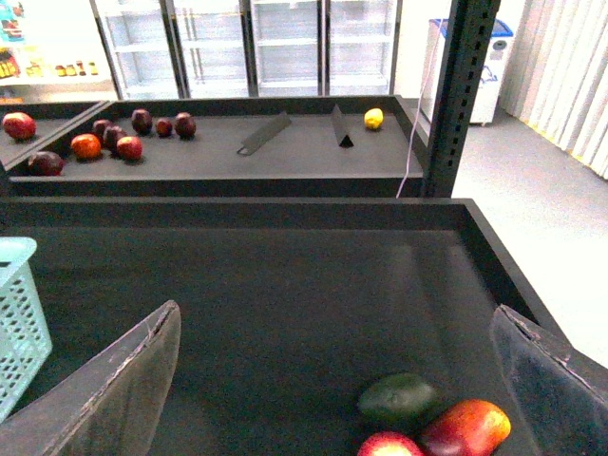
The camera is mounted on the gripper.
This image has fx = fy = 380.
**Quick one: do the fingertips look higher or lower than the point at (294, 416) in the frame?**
Higher.

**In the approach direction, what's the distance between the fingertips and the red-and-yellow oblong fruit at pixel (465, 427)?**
17.7 cm.

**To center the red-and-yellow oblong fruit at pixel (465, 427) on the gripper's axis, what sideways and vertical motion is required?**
Right: 17.1 cm, down: 32.7 cm.

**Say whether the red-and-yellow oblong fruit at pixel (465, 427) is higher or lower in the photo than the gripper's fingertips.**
Lower.

